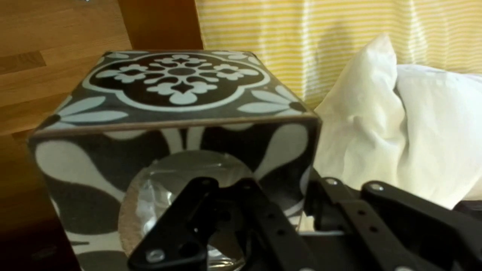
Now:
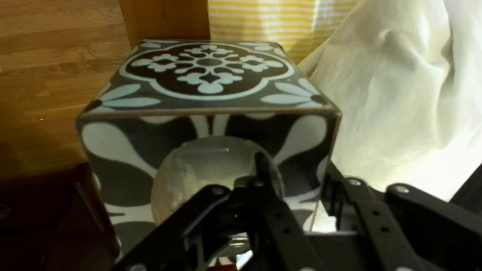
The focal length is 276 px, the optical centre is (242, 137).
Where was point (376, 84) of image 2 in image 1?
[349, 156]
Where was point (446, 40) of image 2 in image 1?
[401, 119]
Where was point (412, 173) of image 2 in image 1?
hidden
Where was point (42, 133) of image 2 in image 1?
hidden
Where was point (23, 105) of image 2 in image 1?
hidden
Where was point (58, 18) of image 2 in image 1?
hidden
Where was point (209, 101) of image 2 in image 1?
moved
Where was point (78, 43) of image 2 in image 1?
hidden
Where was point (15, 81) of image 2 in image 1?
hidden
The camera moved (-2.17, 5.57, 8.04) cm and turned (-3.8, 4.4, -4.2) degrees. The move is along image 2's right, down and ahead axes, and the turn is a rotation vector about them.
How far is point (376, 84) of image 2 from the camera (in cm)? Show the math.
In image 1: (349, 156)
Lens distortion: small
Corrected for the turn = (349, 156) rotated by (3.8, -4.4, 4.2) degrees = (324, 144)
Parallax in y = 144 - 84 = 60 px
Pixels from centre = 144 - 137 = 7 px
Depth = (focal length * move down - pixels from centre * move ahead) / parallax = (276 * 5.57 - 7 * 8.04) / 60 = (1537.32 - 56.28) / 60 = 1481.04 / 60 = 24.7 cm
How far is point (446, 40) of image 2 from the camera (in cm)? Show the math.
In image 1: (401, 119)
Lens distortion: small
Corrected for the turn = (401, 119) rotated by (3.8, -4.4, 4.2) degrees = (376, 112)
Parallax in y = 112 - 40 = 72 px
Pixels from centre = 112 - 137 = -25 px
Depth = (focal length * move down - pixels from centre * move ahead) / parallax = (276 * 5.57 - (-25) * 8.04) / 72 = (1537.32 - (-201)) / 72 = 1738.32 / 72 = 24.1 cm
